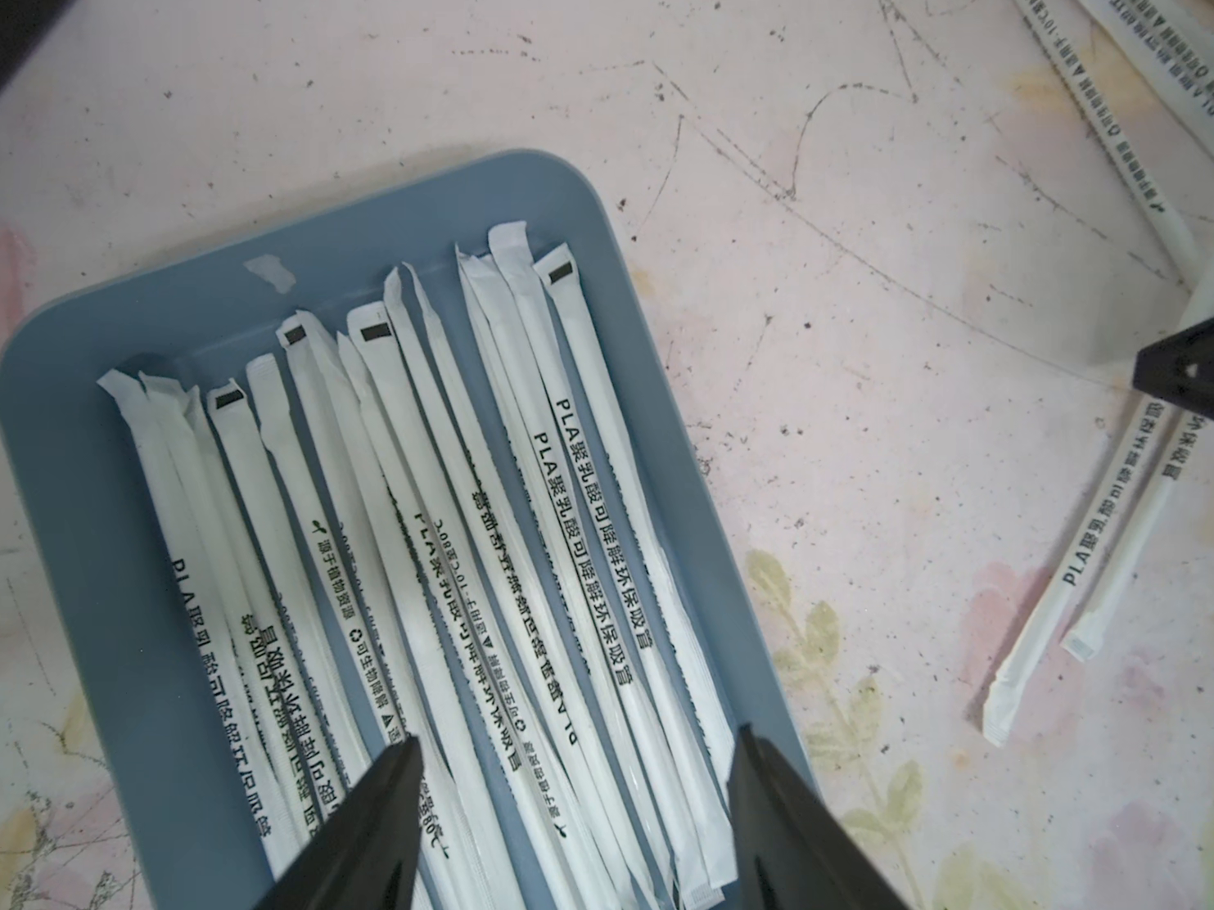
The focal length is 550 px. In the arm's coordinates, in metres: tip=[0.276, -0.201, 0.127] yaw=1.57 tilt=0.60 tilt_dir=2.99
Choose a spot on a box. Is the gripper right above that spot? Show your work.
Box: at (59, 493)
Going straight down, the gripper lands at: (553, 656)
Gap right in the picture ≈ -0.146 m
Gap up in the picture ≈ 0.052 m
Picture right, in the arm's axes = (cos(yaw), sin(yaw)) = (cos(1.57), sin(1.57)) = (0.001, 1.000)
Picture up, in the arm's axes = (-sin(yaw), cos(yaw)) = (-1.000, 0.001)
Move = gap right × picture right + gap up × picture up = -0.146 × (0.001, 1.000) + 0.052 × (-1.000, 0.001) = (-0.052, -0.146) m
New position = tip + move = (0.276, -0.201) + (-0.052, -0.146) = (0.224, -0.347) m
Length of the move = √((-0.052)² + (-0.146)²) = 0.155 m
Lined up (within 0.02 m)? 0.155 ≥ 0.02, so no
